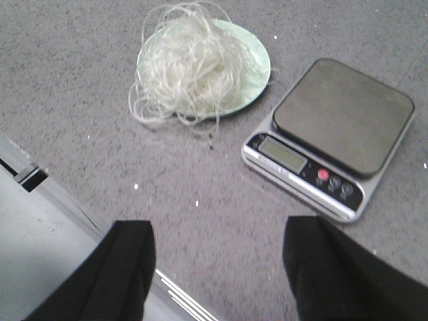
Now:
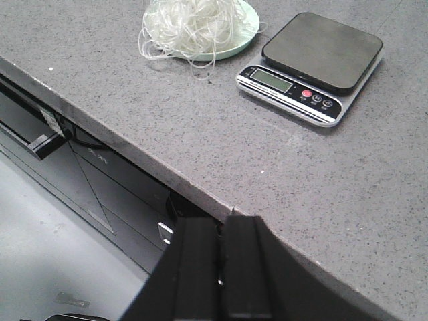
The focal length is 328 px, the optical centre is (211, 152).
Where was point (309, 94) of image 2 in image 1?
[326, 176]
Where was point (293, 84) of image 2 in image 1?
[307, 161]
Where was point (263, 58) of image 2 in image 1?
[273, 124]
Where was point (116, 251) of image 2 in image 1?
hidden
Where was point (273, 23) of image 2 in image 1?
[285, 62]
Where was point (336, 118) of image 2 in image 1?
[356, 210]
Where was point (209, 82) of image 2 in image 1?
[211, 148]
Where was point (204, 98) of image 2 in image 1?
[204, 171]
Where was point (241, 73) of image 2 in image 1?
[247, 143]
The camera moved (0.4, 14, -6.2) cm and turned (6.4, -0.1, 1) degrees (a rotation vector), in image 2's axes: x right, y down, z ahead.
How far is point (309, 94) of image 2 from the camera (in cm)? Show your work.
Same point in image 1: (326, 176)
Lens distortion: small
Corrected for the turn = (326, 176) rotated by (-6.4, 0.1, -1) degrees = (329, 211)
Disparity in y = 211 - 94 = 117 px
Pixels from centre = 211 - 152 = 59 px
Depth = (focal length * move down - pixels from centre * move ahead) / disparity = (328 * 14 - 59 * (-6.2)) / 117 = (4592 - (-365.8)) / 117 = 4957.8 / 117 = 42.4 cm
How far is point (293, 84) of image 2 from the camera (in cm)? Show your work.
Same point in image 1: (307, 161)
Lens distortion: small
Corrected for the turn = (307, 161) rotated by (-6.4, 0.1, -1) degrees = (309, 196)
Disparity in y = 196 - 84 = 112 px
Pixels from centre = 196 - 152 = 44 px
Depth = (focal length * move down - pixels from centre * move ahead) / disparity = (328 * 14 - 44 * (-6.2)) / 112 = (4592 - (-272.8)) / 112 = 4864.8 / 112 = 43.4 cm
